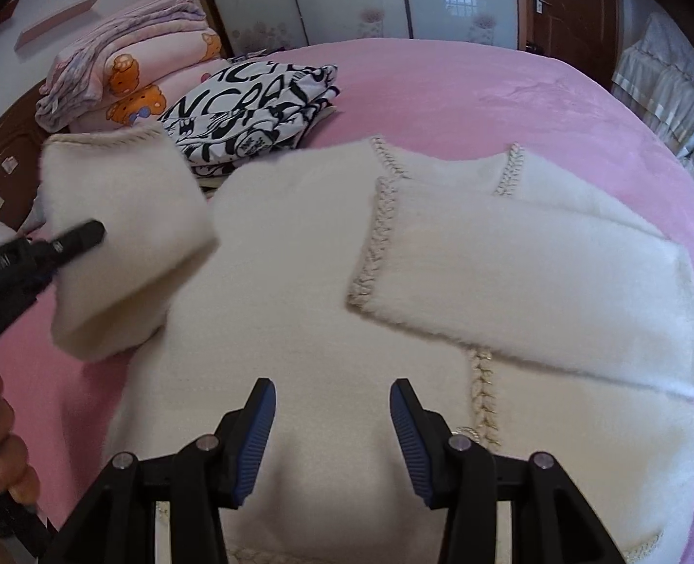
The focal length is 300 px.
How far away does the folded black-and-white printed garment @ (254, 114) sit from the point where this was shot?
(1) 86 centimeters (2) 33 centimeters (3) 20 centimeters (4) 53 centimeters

(2) 33 centimeters

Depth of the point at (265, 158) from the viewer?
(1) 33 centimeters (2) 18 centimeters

(1) 33 centimeters

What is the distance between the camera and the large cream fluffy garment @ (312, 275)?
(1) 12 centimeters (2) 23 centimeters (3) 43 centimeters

(2) 23 centimeters

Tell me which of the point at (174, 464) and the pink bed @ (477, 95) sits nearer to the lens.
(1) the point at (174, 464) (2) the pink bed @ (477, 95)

(1) the point at (174, 464)

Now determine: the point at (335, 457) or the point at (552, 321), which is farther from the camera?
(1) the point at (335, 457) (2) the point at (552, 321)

(2) the point at (552, 321)

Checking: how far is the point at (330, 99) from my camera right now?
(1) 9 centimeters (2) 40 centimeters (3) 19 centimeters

(2) 40 centimeters

